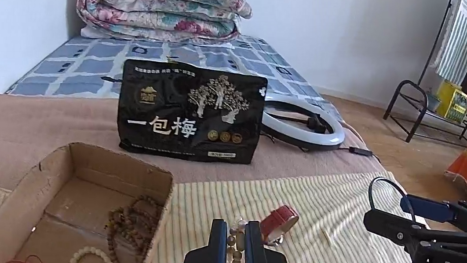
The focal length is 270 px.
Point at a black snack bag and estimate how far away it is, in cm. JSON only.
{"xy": [182, 111], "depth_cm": 42.7}
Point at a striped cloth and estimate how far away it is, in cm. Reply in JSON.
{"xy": [348, 262], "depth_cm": 34.4}
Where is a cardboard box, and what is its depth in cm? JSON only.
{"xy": [57, 208], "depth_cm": 29.5}
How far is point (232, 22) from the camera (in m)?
1.07
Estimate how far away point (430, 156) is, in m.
1.59
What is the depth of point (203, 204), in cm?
37.8
